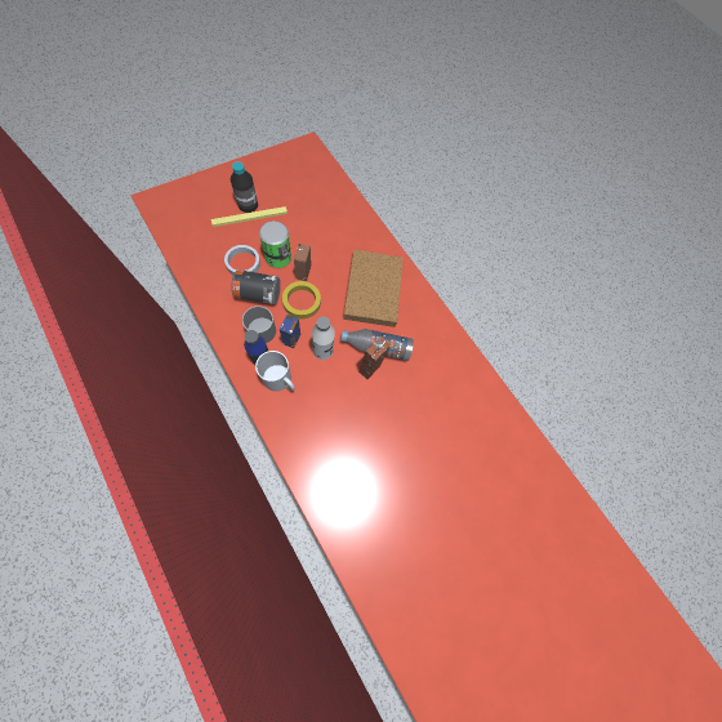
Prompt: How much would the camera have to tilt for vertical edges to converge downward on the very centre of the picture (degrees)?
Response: 21°

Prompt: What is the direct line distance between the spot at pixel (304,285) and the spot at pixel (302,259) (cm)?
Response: 7.5 cm

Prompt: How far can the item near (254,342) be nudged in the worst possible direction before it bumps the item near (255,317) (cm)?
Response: 1.7 cm

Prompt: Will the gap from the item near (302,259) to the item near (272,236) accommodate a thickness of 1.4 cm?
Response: yes

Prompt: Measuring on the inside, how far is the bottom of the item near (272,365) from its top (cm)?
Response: 9.3 cm

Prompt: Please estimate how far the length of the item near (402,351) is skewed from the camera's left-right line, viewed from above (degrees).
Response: 10°

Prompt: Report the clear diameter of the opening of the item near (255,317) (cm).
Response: 6.9 cm

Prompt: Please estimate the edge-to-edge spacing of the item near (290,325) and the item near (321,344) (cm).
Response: 4.5 cm

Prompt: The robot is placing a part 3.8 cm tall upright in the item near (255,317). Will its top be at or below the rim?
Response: yes

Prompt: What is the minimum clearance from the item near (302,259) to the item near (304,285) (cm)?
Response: 1.5 cm

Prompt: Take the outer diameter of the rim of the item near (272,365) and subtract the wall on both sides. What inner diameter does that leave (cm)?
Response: 6.8 cm

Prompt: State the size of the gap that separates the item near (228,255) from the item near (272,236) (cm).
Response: 1.5 cm

